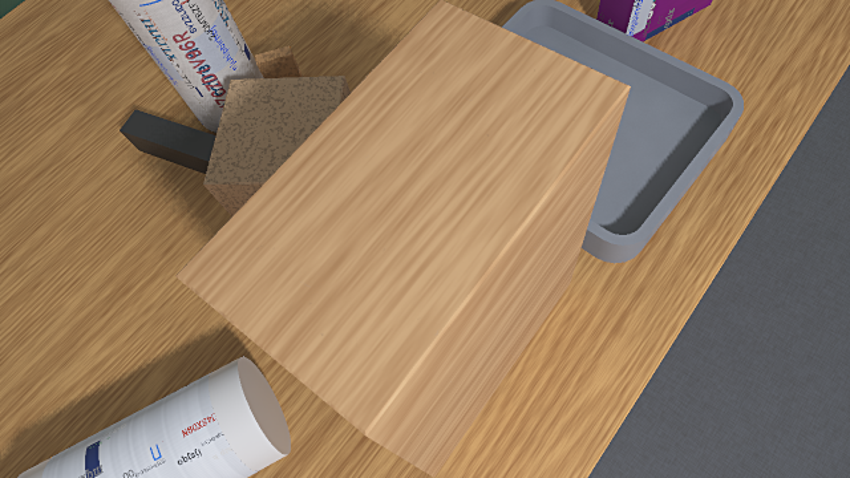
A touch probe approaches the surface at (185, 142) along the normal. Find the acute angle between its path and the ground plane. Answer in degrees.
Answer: 90
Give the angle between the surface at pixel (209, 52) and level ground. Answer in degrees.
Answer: 90
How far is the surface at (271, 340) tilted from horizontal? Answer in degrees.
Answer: 1
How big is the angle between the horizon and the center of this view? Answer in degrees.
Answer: 63
